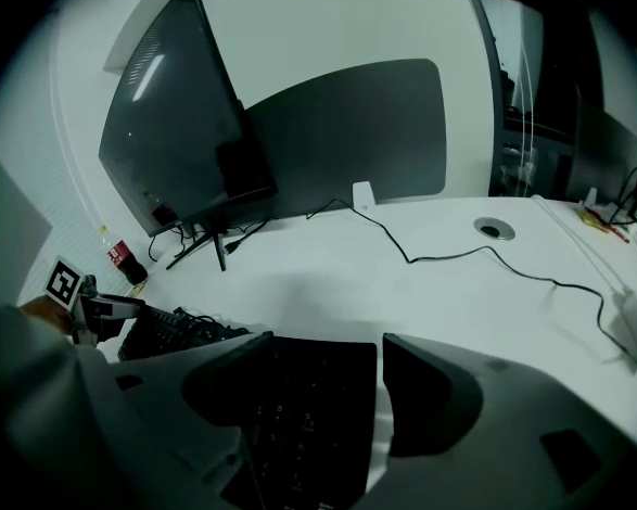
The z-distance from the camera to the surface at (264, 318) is 18.7 centimetres.
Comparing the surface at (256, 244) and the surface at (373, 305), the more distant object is the surface at (256, 244).
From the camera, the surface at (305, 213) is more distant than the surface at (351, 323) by 22.6 centimetres.
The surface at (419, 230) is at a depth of 22.6 centimetres.
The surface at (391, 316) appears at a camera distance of 14.5 centimetres.
